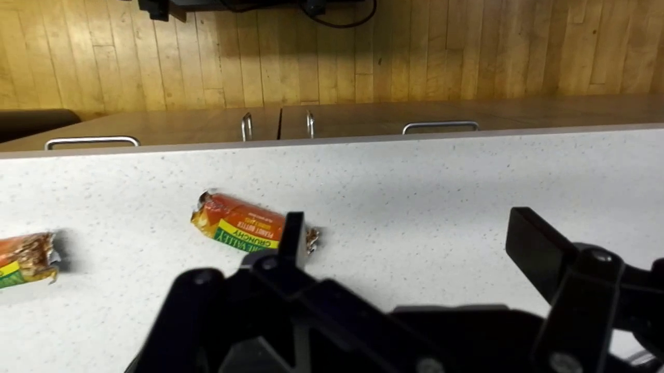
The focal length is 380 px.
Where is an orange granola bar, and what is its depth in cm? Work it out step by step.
Pixel: (241, 220)
Edge pixels: (229, 245), (245, 202)
Apparent size = √((245 - 229)² + (245 - 202)²) = 46 px
Real size ≈ 4.2 cm
Depth = focal length × real size / apparent size = 380 × 4.2 / 46 = 34.7 cm
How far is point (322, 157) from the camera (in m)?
0.371
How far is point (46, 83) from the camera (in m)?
1.105
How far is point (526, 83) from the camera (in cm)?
127.9
